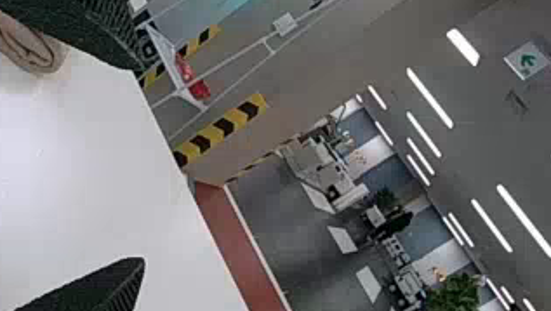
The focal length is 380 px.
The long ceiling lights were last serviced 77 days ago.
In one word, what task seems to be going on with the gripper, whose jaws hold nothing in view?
Positioning
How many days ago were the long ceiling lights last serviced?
77 days ago
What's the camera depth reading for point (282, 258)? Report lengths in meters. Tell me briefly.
Estimated at 3.66 m.
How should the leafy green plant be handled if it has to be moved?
Gently, supporting its base.
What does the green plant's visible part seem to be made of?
It seems to be made of leaves.
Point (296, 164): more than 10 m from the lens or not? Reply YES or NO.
NO
